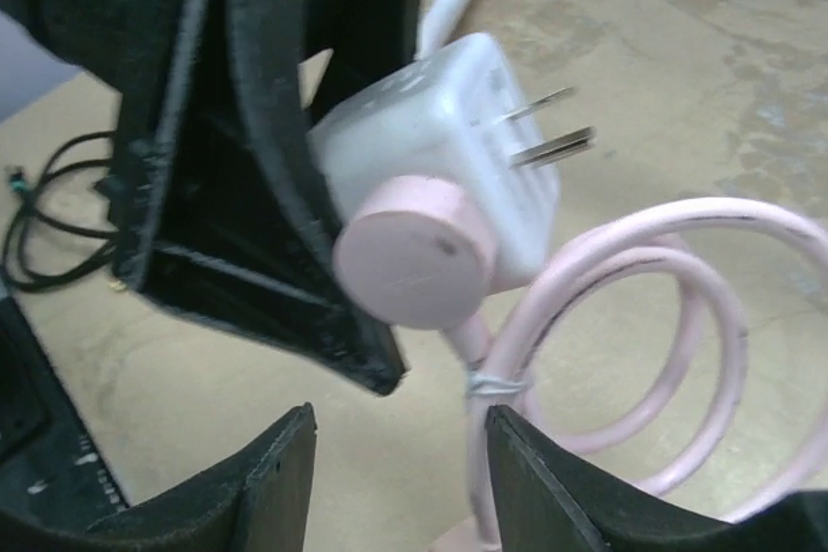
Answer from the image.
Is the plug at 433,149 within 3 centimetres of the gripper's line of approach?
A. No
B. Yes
A
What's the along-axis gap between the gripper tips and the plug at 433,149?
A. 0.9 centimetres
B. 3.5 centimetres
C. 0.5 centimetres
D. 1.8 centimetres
B
